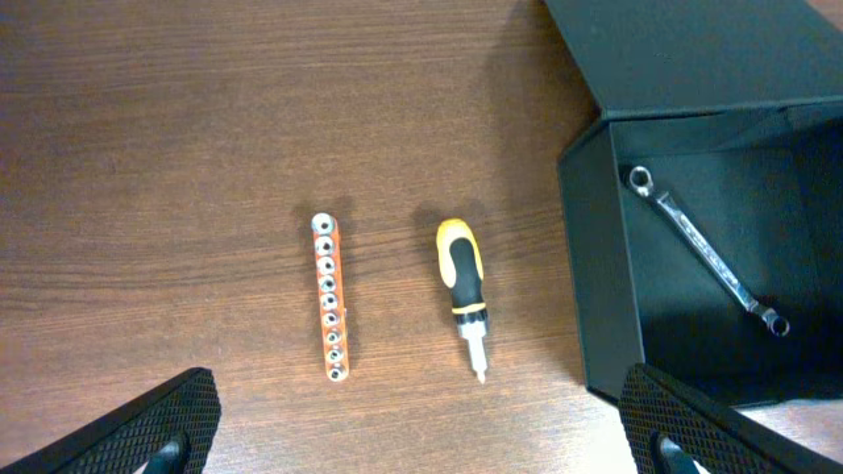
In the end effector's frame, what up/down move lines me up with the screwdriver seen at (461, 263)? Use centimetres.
down: 7.5 cm
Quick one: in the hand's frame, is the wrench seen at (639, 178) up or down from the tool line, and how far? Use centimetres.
down: 3.5 cm
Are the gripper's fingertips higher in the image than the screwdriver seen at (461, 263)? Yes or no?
no
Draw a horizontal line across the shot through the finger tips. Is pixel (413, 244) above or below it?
above
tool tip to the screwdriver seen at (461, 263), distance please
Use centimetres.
20.6 cm
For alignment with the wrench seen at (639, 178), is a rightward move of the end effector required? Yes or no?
yes
